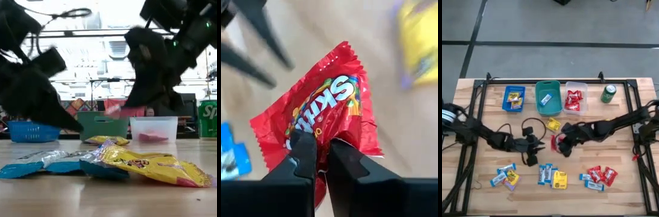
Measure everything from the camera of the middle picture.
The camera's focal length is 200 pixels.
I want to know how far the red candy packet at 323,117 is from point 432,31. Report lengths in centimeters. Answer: Approx. 12.0 centimeters
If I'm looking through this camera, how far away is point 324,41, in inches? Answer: Approx. 8.3 inches
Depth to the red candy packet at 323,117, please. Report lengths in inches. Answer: Approx. 4.0 inches
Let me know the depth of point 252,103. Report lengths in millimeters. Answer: Approx. 220 millimeters
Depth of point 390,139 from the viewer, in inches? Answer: Approx. 6.6 inches
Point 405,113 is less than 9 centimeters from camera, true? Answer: No
